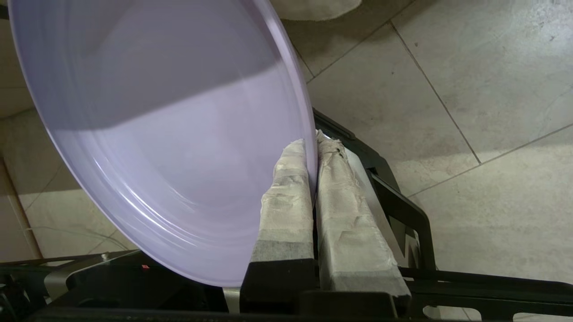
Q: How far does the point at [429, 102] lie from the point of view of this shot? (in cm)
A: 56
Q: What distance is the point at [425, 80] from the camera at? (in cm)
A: 56
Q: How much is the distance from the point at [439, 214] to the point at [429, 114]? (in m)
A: 0.22
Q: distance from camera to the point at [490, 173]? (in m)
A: 0.56
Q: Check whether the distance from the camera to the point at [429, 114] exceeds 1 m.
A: No.
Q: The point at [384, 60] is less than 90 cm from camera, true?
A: Yes.
